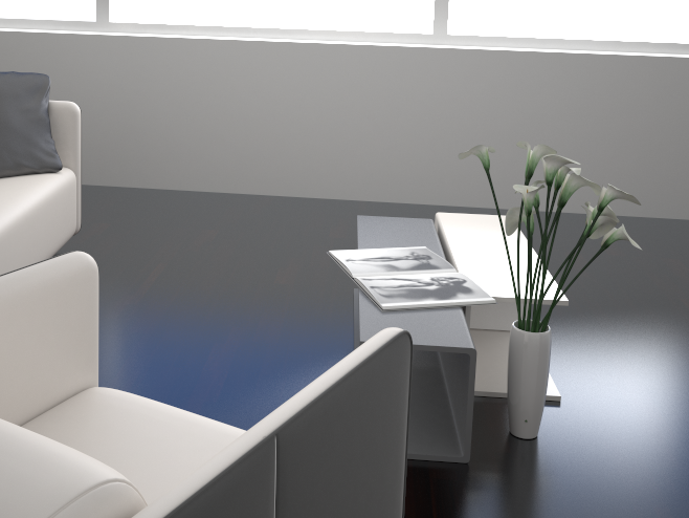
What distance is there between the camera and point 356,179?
16.9 feet

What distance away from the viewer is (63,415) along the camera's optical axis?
1842mm

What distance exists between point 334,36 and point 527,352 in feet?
9.76

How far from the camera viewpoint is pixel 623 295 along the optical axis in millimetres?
3902

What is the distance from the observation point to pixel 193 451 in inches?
68.6

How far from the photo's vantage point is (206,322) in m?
3.36

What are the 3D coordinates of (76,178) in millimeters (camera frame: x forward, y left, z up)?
(3992, 1178, 344)

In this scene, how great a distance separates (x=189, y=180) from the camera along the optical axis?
520cm

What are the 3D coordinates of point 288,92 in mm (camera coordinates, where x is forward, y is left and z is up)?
(5022, 306, 909)

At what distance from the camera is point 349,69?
4969 mm

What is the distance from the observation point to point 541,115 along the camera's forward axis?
5.00 m

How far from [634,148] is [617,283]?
1.28 meters

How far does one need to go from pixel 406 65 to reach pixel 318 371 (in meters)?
2.41

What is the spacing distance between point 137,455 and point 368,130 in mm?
3545

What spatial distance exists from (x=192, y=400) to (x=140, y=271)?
3.91ft

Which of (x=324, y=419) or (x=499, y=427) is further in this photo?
(x=499, y=427)

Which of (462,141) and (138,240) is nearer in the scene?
(138,240)

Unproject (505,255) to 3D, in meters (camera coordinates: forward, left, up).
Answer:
(3.25, -0.55, 0.02)

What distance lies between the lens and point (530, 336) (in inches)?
102

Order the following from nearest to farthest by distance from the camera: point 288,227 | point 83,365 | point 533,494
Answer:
point 83,365
point 533,494
point 288,227

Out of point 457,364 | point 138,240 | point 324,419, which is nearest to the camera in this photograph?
point 324,419

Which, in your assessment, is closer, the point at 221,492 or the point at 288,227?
the point at 221,492

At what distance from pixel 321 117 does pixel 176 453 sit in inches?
138
